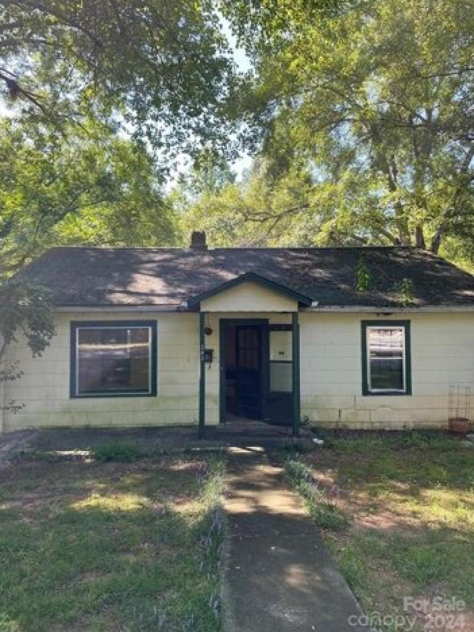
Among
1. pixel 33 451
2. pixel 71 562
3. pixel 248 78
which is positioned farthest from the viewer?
pixel 248 78

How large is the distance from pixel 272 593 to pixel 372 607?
0.75 metres

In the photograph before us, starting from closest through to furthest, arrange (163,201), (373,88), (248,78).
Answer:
(248,78)
(373,88)
(163,201)

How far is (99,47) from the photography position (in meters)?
8.99

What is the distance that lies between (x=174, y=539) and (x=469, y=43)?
1253 centimetres

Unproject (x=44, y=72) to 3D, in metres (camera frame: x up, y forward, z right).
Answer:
(6.18, 11.59, -4.90)

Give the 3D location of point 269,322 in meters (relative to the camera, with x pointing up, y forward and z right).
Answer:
(-0.14, 9.52, 0.68)

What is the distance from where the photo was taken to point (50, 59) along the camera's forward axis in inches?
429

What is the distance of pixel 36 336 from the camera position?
7.89m

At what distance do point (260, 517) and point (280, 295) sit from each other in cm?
430

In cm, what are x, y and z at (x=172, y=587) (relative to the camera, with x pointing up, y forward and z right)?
(-214, 358, -51)

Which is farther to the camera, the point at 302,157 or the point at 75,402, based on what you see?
the point at 302,157

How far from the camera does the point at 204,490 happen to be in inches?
229

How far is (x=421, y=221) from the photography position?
1277 cm

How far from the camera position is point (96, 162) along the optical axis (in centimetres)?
1685

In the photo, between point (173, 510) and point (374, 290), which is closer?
point (173, 510)

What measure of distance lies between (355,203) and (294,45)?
7188mm

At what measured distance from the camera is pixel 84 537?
14.7 ft

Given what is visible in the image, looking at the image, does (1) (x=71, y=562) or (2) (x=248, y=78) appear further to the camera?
(2) (x=248, y=78)

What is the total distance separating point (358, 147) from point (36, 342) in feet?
42.9

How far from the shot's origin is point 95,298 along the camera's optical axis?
9.05 meters

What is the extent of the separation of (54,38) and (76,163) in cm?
719

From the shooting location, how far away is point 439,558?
411 centimetres
